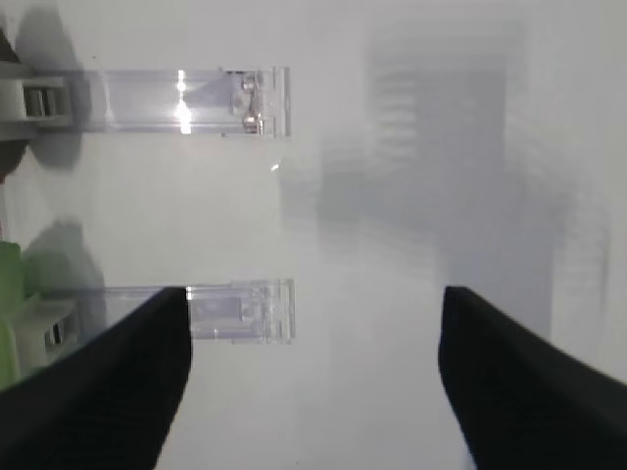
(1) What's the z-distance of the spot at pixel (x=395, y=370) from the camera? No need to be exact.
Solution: Depth: 30 centimetres.
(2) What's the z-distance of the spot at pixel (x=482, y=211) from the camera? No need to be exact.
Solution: Depth: 28 centimetres.
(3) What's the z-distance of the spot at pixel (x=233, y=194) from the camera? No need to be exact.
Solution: Depth: 28 centimetres.
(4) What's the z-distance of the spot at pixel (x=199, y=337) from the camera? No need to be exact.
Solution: Depth: 29 centimetres.
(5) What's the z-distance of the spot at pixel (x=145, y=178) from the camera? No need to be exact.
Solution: Depth: 28 centimetres.
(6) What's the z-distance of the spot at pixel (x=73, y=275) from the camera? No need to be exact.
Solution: Depth: 29 centimetres.
